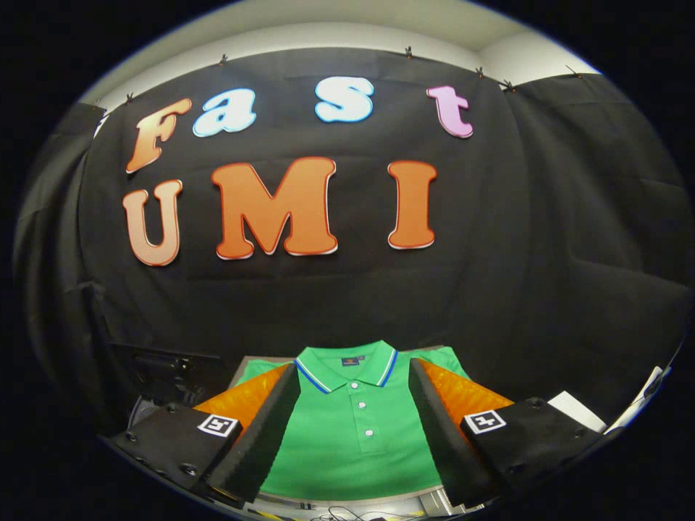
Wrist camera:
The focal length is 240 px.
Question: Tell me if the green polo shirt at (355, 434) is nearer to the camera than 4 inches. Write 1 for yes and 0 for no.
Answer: 0

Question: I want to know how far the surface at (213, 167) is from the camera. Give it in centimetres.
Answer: Depth: 61.2 centimetres.

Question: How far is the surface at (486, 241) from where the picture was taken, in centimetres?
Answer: Depth: 77.8 centimetres.

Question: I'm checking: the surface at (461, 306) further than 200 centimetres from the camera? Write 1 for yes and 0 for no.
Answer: 0

